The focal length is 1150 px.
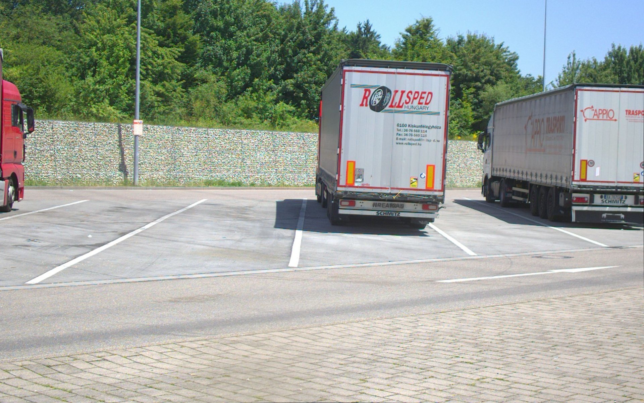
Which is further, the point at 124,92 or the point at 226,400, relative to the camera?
the point at 124,92

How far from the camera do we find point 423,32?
70.4m

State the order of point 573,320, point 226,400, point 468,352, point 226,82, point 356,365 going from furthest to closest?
point 226,82, point 573,320, point 468,352, point 356,365, point 226,400

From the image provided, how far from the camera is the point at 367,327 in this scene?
402 inches

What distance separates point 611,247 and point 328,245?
670 cm

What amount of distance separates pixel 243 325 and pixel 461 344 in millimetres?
2625

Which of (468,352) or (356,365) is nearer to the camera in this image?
(356,365)

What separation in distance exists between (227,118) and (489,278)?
39487 mm

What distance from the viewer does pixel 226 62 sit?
5627 centimetres

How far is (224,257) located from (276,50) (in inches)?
1531

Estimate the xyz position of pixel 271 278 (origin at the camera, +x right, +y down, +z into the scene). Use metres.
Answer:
(-0.71, 1.18, 16.79)

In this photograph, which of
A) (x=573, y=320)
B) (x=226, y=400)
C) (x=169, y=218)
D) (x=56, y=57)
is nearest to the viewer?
(x=226, y=400)

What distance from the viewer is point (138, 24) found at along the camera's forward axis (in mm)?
54603

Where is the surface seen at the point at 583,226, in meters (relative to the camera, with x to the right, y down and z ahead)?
(7.44, 0.82, 32.49)

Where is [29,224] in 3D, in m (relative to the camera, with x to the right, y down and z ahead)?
(-6.47, 0.59, 25.58)

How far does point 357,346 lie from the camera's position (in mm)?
9331

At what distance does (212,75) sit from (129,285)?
39704 mm

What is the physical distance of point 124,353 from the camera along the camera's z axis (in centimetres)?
856

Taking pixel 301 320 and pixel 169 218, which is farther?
pixel 169 218

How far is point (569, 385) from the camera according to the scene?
8023mm

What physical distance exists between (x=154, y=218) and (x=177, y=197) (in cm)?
1093

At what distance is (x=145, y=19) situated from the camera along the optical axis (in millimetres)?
55228

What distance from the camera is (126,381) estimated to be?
24.9 ft
